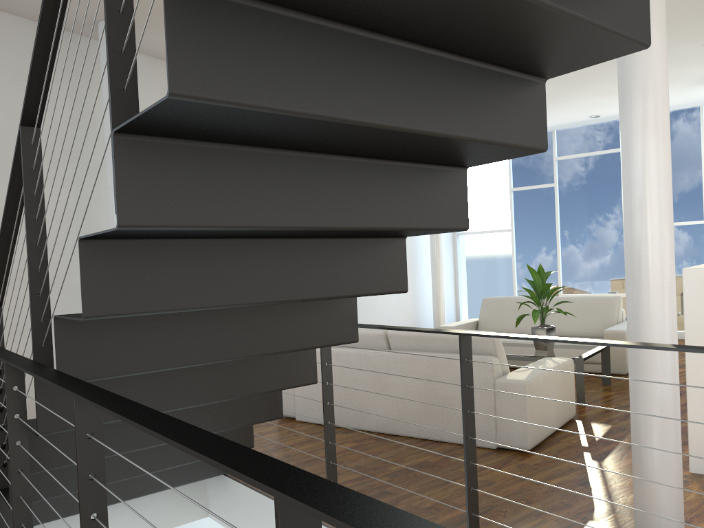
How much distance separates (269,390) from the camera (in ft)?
6.82

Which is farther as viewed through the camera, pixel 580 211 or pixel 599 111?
pixel 580 211

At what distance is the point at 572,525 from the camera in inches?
81.5

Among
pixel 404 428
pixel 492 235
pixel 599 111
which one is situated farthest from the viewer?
pixel 492 235

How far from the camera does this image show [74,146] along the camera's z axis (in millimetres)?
3668

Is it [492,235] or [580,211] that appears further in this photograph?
[492,235]

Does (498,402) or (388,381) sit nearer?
(498,402)

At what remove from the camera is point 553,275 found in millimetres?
7213

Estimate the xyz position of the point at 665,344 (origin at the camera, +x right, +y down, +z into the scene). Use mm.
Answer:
(689, 142, 1337)

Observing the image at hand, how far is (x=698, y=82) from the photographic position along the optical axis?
5.38 meters

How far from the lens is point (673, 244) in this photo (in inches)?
76.4

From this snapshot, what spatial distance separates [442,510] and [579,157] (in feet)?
18.7

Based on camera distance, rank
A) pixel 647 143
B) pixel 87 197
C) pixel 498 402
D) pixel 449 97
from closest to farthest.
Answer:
pixel 449 97 → pixel 647 143 → pixel 498 402 → pixel 87 197

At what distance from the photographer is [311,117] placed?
101 centimetres

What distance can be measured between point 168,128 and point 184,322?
71 centimetres

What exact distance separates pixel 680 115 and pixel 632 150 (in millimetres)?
5288

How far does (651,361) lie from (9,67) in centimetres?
349

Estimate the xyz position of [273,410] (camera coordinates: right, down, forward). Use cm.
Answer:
(-31, 51, 237)

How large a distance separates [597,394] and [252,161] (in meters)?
3.49

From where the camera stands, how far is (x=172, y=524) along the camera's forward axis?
9.40 ft

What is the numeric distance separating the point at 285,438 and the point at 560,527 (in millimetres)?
1649

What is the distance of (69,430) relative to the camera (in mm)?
1681

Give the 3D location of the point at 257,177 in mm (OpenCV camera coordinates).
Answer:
(-190, -206, 1222)
